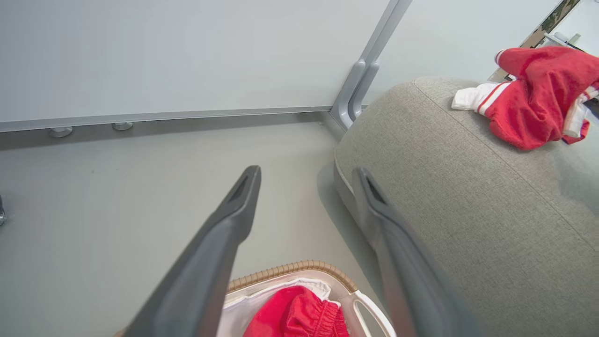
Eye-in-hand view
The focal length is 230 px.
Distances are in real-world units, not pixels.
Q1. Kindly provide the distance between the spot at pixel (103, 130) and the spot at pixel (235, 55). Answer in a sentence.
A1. The spot at pixel (103, 130) and the spot at pixel (235, 55) are 33.2 centimeters apart.

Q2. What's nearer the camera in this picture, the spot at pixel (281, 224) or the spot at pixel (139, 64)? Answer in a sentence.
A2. Of the spot at pixel (281, 224) and the spot at pixel (139, 64), the shallower in depth is the spot at pixel (139, 64).

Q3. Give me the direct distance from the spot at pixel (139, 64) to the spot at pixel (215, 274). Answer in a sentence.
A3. Taking depth into account, the spot at pixel (139, 64) and the spot at pixel (215, 274) are 45.3 centimeters apart.

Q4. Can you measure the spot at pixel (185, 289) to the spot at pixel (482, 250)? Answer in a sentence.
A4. The distance of the spot at pixel (185, 289) from the spot at pixel (482, 250) is about 35.8 centimeters.

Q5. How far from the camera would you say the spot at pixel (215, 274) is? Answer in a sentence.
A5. From where the picture was taken, the spot at pixel (215, 274) is about 6.2 centimeters away.

